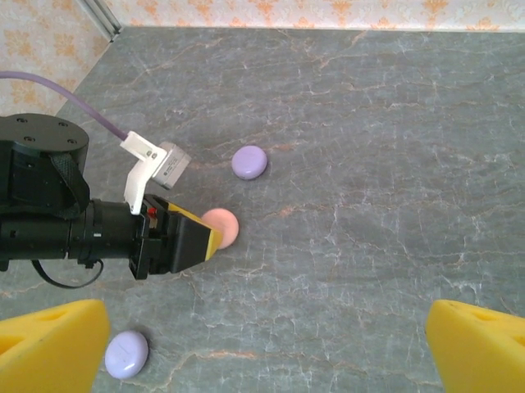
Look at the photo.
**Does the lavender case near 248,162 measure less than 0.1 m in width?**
Yes

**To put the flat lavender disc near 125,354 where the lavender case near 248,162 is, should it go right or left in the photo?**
Right

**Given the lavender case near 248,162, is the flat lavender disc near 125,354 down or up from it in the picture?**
Down

